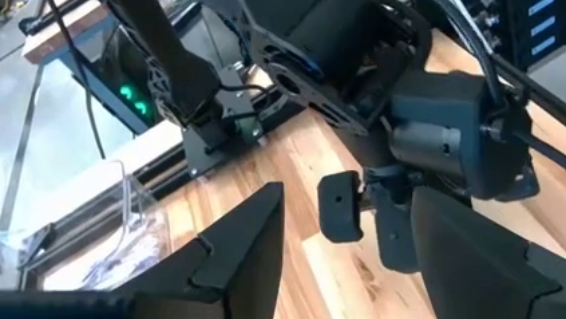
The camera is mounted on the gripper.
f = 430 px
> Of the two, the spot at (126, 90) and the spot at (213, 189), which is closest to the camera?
spot at (213, 189)
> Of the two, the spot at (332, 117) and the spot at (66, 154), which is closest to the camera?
spot at (332, 117)
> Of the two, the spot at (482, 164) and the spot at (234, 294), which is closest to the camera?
spot at (234, 294)
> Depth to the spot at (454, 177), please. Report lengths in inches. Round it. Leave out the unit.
10
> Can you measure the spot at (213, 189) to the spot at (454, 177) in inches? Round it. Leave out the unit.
17
